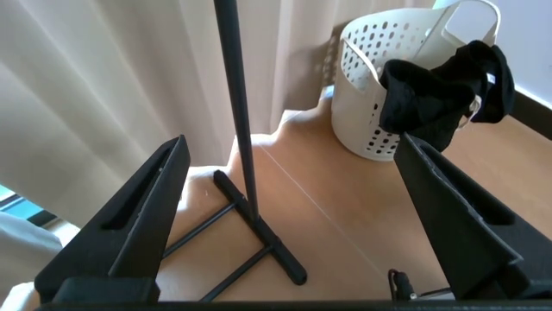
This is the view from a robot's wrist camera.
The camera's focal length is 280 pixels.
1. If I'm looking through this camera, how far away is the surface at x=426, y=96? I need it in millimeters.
630 mm
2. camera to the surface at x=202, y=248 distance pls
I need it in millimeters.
776 mm
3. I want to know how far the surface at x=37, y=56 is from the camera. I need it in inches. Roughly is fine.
15 in
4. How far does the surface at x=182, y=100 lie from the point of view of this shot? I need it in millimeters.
621 mm
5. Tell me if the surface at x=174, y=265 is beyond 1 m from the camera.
no
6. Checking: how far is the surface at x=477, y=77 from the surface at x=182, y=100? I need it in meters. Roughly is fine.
0.70 m
